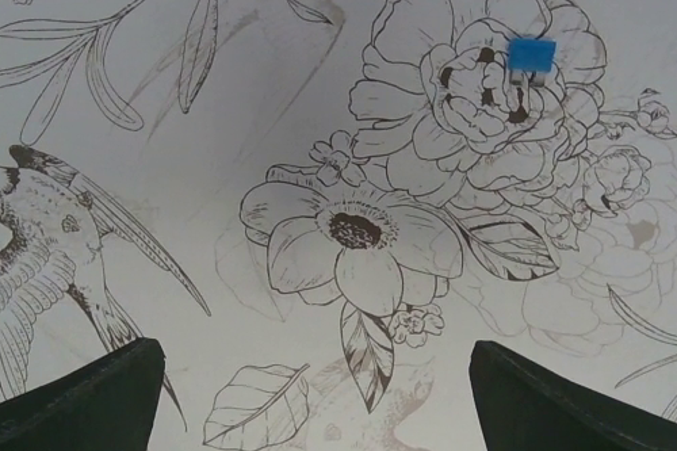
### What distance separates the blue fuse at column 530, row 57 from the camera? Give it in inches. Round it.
9 inches

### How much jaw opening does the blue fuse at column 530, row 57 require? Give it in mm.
19 millimeters

